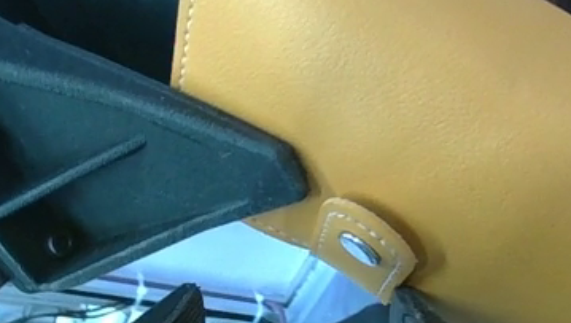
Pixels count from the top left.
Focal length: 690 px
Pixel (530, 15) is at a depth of 11.4 cm.
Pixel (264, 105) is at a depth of 13.0 cm.
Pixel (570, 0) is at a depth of 41.3 cm.
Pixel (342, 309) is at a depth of 68.7 cm.
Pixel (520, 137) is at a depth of 10.7 cm.
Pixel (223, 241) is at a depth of 73.9 cm.
